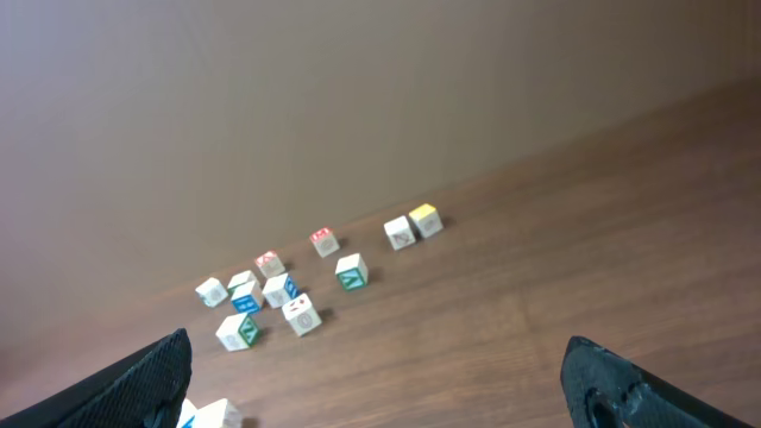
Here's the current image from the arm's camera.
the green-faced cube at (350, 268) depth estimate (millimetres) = 461
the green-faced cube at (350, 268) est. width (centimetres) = 3.6
